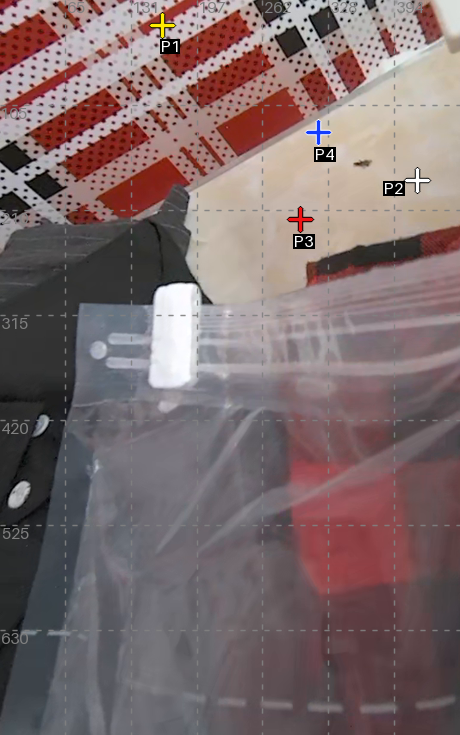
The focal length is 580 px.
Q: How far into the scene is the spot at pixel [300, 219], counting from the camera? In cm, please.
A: The camera is 35.6 centimetres from the spot at pixel [300, 219].
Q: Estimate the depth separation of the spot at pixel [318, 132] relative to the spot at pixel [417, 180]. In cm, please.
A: Looks like 6.8 centimetres.
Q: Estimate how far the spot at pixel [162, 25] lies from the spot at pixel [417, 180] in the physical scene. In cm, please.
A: ~22.8 centimetres
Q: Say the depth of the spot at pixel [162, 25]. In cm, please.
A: That's 40.3 centimetres.
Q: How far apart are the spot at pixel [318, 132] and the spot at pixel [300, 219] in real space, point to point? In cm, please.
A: Estimated: 8.4 centimetres.
